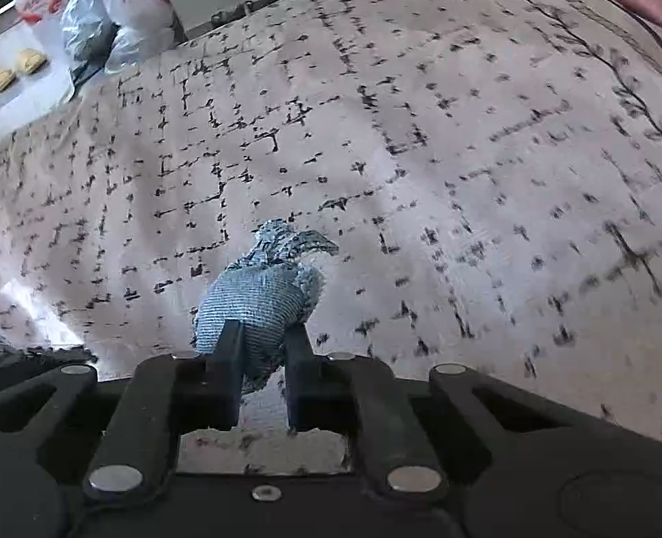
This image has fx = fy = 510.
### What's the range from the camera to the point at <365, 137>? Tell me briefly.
Roughly 30.0 cm from the viewpoint.

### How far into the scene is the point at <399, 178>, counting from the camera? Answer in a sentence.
Its depth is about 27.7 cm.

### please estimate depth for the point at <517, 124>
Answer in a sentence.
It's 26.7 cm away.

